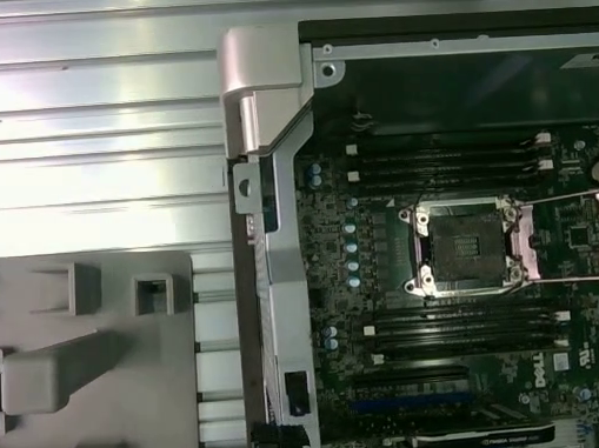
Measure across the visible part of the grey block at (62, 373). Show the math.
Actual span ≈ 2.8 cm
Endpoints: (55, 345), (69, 396)
Apparent span = √((69 − 55)² + (396 − 345)²) = 53 px
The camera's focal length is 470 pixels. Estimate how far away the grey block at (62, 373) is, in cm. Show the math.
Distance = focal length × actual span ÷ apparent span = 470 × 2.8 ÷ 53 = 24.8 cm
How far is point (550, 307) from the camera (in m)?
0.36
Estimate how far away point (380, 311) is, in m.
0.36
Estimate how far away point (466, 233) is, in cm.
36.0
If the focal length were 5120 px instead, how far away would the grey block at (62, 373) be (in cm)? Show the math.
Distance = focal length × actual span ÷ apparent span = 5120 × 2.8 ÷ 53 = 270.5 cm
